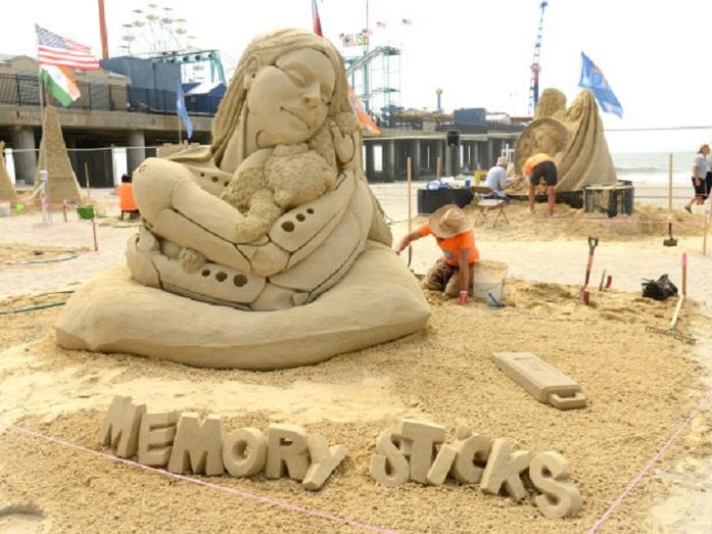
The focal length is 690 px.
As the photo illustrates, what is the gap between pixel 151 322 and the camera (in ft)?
13.4

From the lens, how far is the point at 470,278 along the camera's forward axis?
606 cm

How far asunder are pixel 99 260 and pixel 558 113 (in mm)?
8926

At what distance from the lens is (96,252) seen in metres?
10.1

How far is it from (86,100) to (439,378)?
26868mm

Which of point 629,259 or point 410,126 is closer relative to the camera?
point 629,259

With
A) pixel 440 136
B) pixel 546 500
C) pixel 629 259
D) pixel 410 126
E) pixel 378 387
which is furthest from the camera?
pixel 410 126

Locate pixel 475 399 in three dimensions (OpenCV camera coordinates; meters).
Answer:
(0.63, 0.70, 3.67)

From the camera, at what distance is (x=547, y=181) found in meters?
11.5

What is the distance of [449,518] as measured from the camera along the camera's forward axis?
2586 millimetres

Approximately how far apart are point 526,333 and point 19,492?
3.39m

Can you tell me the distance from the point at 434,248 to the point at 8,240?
291 inches

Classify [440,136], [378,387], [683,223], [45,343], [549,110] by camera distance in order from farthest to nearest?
1. [440,136]
2. [549,110]
3. [683,223]
4. [45,343]
5. [378,387]

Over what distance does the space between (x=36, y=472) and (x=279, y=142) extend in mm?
2458

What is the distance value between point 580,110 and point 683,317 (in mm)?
7683

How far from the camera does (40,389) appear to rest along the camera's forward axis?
387 centimetres

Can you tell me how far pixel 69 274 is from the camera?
8.30m

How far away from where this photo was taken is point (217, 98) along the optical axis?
33204mm

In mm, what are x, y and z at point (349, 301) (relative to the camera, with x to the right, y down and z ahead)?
(-38, 214, 4258)

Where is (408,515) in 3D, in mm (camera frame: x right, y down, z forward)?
(195, 930, 2597)

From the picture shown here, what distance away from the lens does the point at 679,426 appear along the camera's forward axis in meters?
3.48

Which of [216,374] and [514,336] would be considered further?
[514,336]
